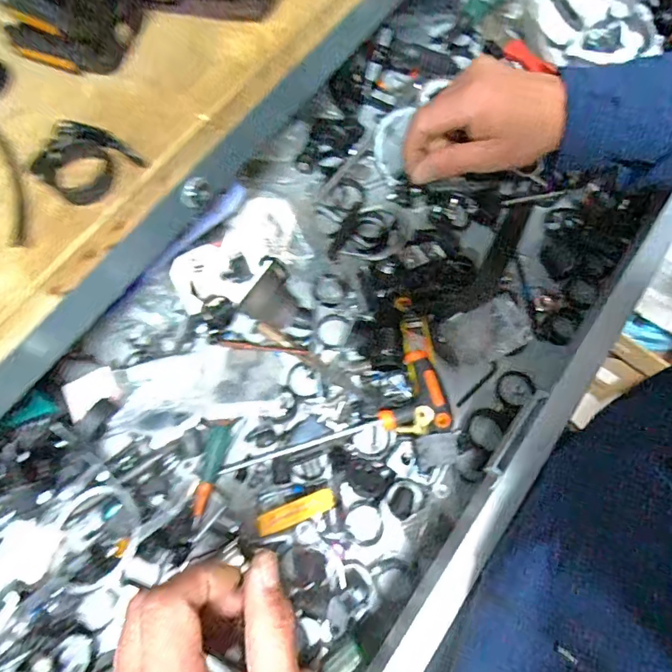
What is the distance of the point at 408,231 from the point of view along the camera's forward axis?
470 mm

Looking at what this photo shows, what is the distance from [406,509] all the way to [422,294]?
0.627 feet

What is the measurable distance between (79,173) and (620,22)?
56.1 centimetres

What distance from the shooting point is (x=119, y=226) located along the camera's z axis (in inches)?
12.00

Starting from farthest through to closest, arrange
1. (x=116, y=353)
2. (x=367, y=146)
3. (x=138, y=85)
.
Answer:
(x=367, y=146)
(x=116, y=353)
(x=138, y=85)

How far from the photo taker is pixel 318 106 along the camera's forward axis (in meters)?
0.47

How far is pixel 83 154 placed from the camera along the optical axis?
300 millimetres

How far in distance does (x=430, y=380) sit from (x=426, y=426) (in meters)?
0.04

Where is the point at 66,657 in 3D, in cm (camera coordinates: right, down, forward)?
(-20.5, 24.4, 35.4)

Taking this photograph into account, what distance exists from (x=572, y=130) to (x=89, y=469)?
0.48m

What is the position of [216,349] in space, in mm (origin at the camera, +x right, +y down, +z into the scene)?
(-109, 13, 426)

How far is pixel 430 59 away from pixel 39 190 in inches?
16.24

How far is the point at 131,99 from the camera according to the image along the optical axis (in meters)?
0.32

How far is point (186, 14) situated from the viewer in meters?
0.34

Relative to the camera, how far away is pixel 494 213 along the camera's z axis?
0.47 meters

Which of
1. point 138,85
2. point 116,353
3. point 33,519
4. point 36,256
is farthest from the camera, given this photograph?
point 116,353

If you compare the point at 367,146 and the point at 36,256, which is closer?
the point at 36,256

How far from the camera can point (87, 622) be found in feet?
1.19

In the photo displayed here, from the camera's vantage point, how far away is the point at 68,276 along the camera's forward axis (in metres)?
0.30

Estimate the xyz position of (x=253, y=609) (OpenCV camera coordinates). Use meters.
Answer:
(-0.041, 0.137, 0.234)

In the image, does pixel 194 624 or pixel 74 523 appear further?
pixel 74 523

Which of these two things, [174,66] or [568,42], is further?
[568,42]

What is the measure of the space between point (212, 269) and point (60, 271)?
0.462 feet
